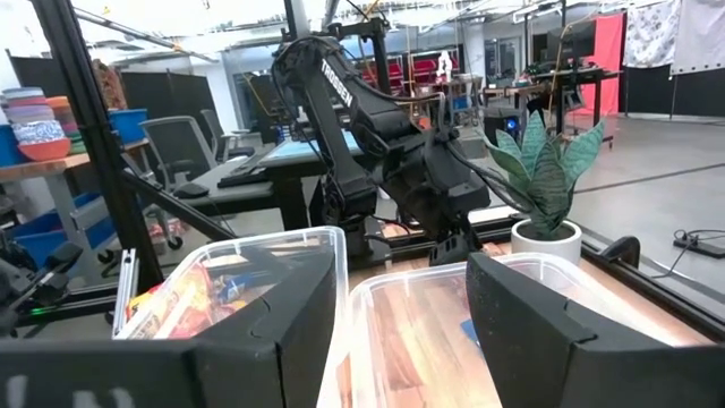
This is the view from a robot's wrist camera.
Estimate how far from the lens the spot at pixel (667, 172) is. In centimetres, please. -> About 319.0 cm.
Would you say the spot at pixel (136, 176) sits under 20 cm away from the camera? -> no
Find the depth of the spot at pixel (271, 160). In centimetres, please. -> Around 104.9 cm.
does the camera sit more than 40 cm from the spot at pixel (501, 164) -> yes
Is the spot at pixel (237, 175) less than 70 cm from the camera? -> no
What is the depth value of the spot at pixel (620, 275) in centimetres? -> Around 51.3 cm.
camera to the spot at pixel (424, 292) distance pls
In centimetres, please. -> That's 33.4 cm.
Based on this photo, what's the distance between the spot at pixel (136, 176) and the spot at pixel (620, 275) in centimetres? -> I get 76.5 cm.
